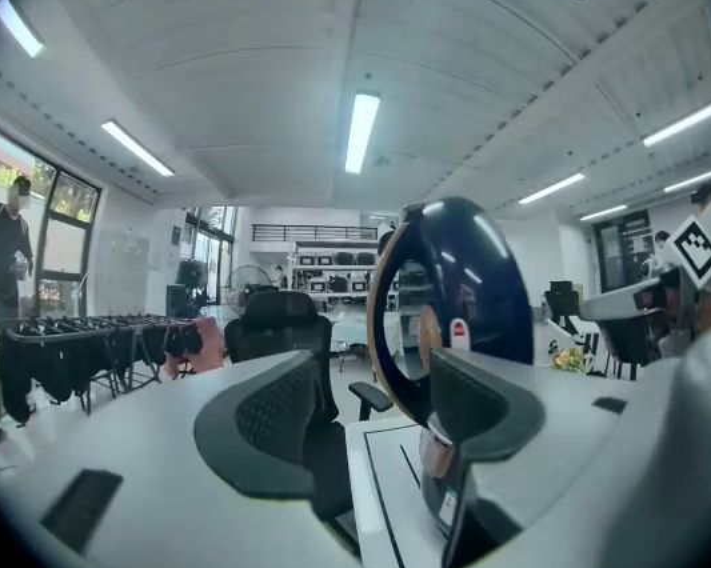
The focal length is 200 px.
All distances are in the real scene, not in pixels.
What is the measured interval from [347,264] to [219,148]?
2470 mm

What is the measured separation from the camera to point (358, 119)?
4.337 feet

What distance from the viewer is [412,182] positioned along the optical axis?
3032 mm

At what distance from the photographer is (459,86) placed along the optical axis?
3.668 ft

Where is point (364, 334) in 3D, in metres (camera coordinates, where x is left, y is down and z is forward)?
(-0.102, 0.580, 2.318)

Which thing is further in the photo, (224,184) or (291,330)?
(224,184)

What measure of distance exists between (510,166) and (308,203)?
3456 mm

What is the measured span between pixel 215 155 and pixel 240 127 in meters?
0.76

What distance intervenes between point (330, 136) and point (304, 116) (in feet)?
1.35

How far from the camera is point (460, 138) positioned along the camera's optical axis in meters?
1.83

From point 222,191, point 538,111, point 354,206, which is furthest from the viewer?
point 354,206

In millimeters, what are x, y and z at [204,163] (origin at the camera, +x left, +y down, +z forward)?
(2187, -1616, 2204)

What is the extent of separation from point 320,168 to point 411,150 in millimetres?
1332

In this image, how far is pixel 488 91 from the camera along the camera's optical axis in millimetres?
1094

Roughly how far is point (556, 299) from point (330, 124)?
3683mm

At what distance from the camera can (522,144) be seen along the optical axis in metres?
1.68

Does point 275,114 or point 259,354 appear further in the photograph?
point 275,114

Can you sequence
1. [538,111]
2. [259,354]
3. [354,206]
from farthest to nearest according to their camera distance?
[354,206]
[538,111]
[259,354]

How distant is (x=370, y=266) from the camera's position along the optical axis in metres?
3.22

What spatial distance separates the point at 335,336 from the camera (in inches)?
100.92

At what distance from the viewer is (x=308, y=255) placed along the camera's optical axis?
317.5cm

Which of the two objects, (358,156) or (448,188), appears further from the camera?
(448,188)

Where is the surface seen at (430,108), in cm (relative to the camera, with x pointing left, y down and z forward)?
(-71.5, -172.5, 145.5)
